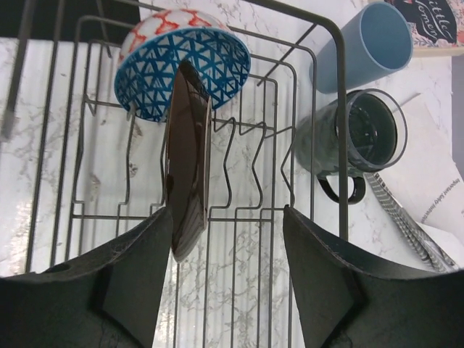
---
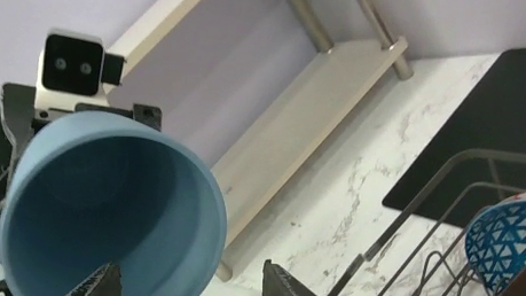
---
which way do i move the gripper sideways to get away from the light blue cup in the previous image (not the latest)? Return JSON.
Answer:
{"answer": "left"}
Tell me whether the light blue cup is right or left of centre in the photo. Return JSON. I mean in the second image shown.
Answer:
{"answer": "left"}
